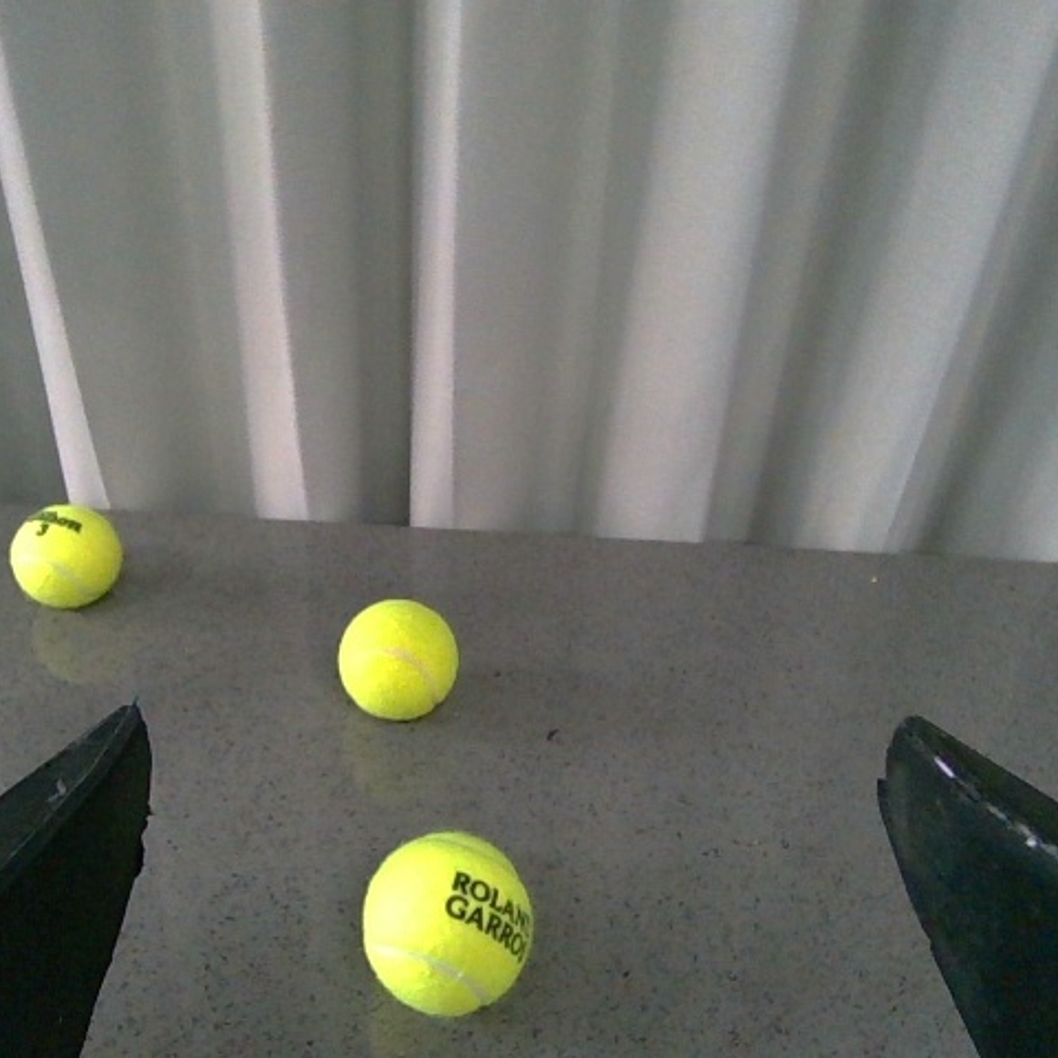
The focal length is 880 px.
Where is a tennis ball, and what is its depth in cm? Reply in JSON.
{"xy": [446, 915], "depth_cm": 32.3}
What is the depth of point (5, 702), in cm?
51.0
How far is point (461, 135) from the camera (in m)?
0.538
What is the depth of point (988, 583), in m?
0.651
